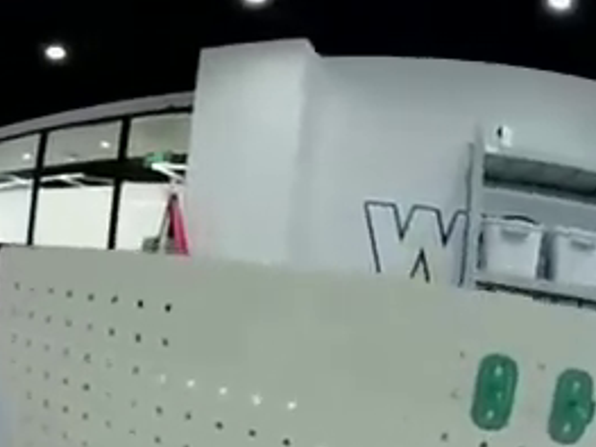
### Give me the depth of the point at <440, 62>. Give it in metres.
I'd estimate 2.788m.

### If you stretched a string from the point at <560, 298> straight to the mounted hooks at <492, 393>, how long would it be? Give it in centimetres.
Around 235.9cm.

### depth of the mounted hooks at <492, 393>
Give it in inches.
10.2in, roughly.

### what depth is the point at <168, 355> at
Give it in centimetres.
Its depth is about 33.0cm.

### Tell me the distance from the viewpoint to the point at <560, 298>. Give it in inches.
I'd estimate 88.0in.

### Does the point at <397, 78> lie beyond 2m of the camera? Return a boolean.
True

